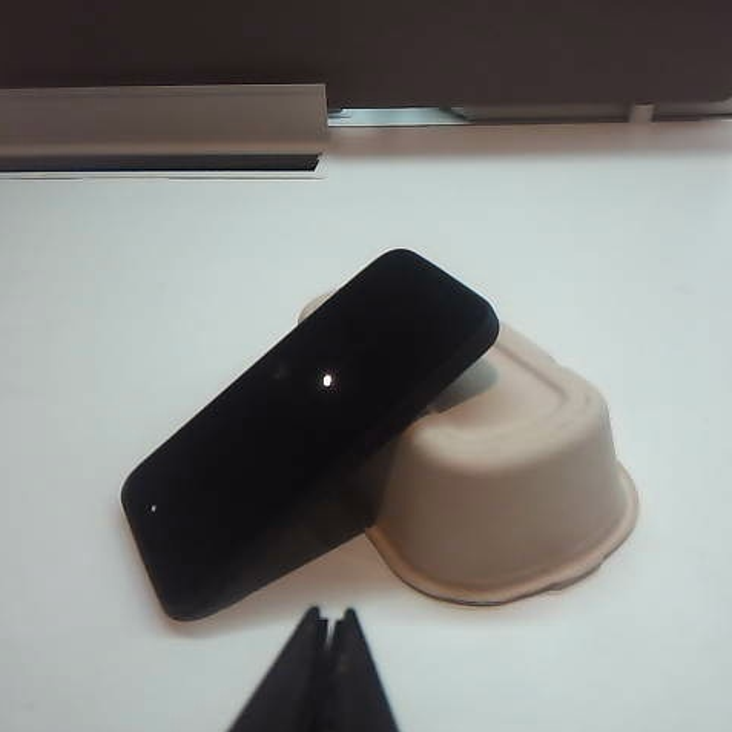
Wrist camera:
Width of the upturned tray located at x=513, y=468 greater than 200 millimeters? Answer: No.
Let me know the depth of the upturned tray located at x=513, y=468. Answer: 0.24 meters.
